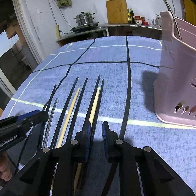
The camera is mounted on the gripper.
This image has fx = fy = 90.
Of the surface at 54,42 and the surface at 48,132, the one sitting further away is the surface at 54,42.
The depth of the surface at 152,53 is 24.2 centimeters.
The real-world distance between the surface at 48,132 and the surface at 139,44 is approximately 41.1 centimeters.
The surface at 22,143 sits 12.4 centimeters from the camera.
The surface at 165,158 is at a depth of 7.4 centimeters.
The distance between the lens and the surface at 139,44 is 30.5 centimeters.
